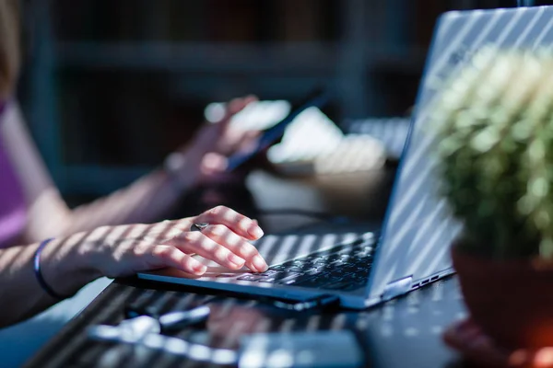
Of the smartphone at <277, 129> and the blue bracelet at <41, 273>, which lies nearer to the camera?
The blue bracelet
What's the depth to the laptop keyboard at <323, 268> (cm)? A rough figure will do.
97 centimetres
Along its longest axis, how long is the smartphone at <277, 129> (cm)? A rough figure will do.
15 centimetres
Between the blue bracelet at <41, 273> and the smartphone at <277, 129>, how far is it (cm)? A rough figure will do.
43 centimetres
